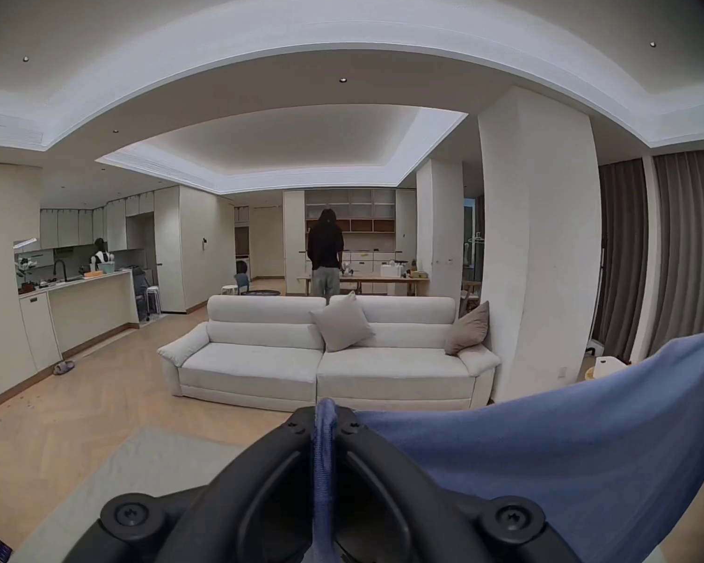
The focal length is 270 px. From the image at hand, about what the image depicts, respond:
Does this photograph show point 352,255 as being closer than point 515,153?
No

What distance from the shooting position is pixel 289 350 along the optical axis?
7.105 ft

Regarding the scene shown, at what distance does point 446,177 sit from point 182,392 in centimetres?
387.6

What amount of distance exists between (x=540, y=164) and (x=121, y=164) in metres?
4.19

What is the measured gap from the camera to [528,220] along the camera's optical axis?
1.43m

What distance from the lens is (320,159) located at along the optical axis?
4.33 metres

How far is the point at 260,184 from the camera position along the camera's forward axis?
16.792 feet

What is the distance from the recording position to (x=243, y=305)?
7.609ft

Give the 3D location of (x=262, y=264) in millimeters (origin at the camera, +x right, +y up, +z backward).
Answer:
(-2149, 427, -6167)

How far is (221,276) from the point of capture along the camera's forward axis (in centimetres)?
563.3

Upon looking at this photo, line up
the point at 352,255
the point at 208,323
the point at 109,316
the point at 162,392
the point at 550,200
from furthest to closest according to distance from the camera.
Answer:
the point at 352,255 → the point at 109,316 → the point at 208,323 → the point at 162,392 → the point at 550,200

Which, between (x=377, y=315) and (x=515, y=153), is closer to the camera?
(x=515, y=153)

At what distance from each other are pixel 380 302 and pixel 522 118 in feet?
6.10

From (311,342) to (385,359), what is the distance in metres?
0.65

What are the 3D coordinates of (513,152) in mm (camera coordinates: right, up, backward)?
(1112, 875, -1470)

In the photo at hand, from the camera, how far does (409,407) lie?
1746 millimetres

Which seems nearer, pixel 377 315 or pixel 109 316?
pixel 377 315

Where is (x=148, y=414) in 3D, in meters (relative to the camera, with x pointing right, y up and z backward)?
(-1.563, -1.028, -1.474)

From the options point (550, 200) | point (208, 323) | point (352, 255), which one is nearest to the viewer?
point (550, 200)

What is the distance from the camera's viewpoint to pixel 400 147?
372.0 centimetres

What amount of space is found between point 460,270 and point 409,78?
2.66 metres

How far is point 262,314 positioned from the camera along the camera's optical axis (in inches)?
90.69

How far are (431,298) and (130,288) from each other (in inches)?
165.98
